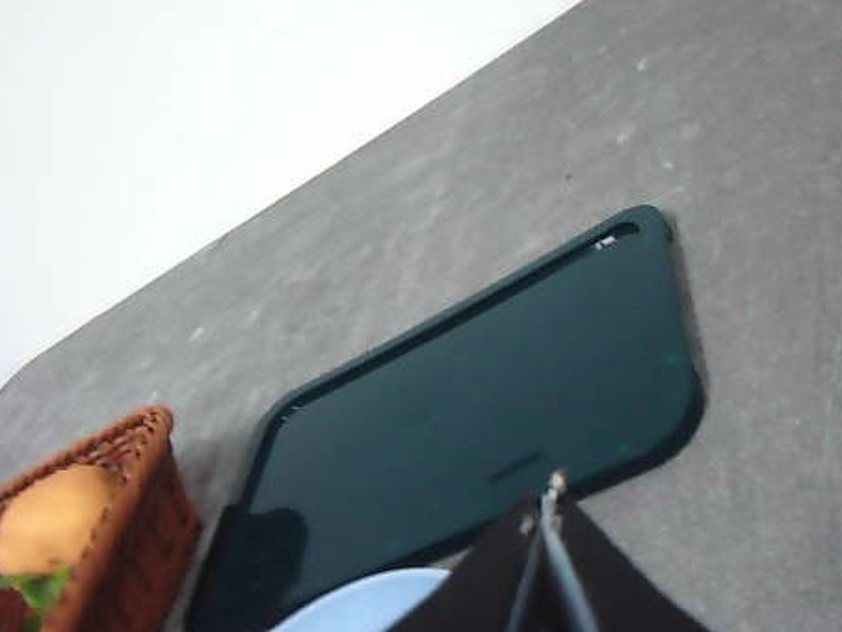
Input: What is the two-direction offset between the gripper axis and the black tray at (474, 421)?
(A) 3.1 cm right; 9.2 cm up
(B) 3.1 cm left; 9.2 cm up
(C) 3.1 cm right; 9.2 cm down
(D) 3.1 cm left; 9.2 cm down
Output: (D)
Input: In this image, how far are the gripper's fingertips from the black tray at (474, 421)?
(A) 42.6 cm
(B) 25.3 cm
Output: (B)
